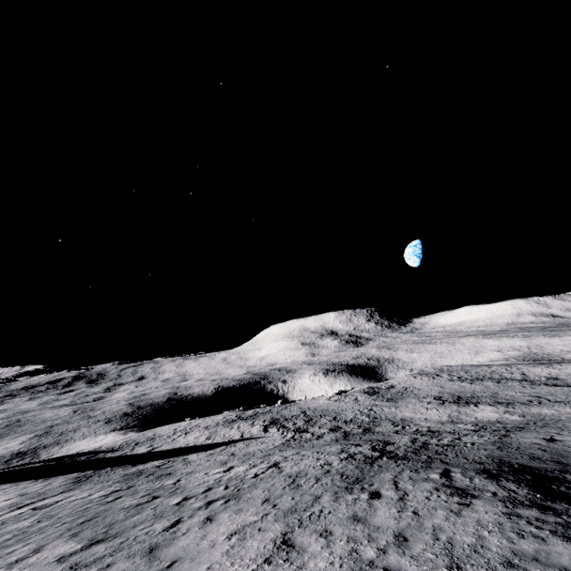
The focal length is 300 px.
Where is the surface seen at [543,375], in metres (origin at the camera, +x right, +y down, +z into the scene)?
(40.48, 14.48, 46.14)

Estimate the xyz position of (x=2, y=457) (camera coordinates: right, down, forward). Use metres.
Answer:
(-67.56, 41.84, 72.08)

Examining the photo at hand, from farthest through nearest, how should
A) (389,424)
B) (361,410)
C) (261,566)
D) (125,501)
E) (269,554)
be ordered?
(361,410) > (389,424) > (125,501) > (269,554) > (261,566)

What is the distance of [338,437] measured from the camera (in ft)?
88.3

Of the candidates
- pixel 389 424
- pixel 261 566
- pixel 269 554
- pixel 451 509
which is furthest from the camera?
pixel 389 424

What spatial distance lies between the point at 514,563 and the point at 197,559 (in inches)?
277

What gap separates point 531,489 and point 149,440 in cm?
4031

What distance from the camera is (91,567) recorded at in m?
7.88

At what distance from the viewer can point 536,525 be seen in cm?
683

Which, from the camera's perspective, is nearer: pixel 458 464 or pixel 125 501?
pixel 458 464

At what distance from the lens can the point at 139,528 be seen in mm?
10258

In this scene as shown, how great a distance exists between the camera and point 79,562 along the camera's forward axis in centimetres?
833

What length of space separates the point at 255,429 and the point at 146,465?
13.8m

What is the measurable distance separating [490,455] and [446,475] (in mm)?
3918

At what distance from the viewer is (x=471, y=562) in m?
5.72

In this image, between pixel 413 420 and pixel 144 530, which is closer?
pixel 144 530

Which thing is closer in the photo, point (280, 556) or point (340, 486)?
point (280, 556)

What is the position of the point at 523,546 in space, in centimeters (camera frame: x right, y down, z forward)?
(495, 547, 605)

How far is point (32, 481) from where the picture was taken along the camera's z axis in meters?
25.1

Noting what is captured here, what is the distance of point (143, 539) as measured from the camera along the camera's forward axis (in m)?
9.25

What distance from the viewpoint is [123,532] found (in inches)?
399

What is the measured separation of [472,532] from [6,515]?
70.7 ft

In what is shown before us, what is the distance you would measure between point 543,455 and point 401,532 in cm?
1026
